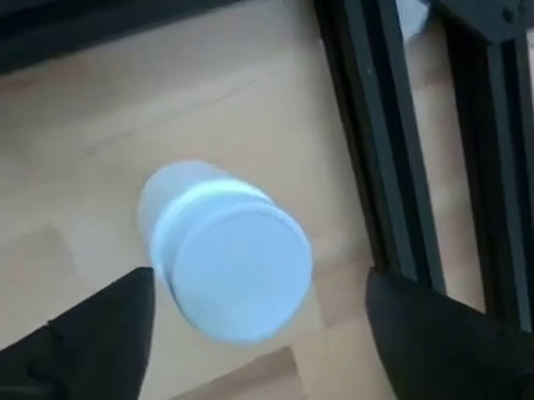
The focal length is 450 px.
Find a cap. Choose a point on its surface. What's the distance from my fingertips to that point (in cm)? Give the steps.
Where the fingertips would meet: pixel (272, 293), depth ≈ 10.9 cm
Cap: pixel (239, 272), depth ≈ 10.8 cm
Ahead = object depth − fingertip depth = 10.8 − 10.9 = -0.1 cm
Right of the fingertips ≈ -0.8 cm
Down from the fingertips ≈ -0.5 cm
Straight-line distance = √(ahead² + right² + down²) = √((-0.1)² + (-0.8)² + (-0.5)²) = 0.9 cm
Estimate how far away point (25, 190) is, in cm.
15.5
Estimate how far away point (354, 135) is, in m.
0.18
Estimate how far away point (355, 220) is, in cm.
19.2
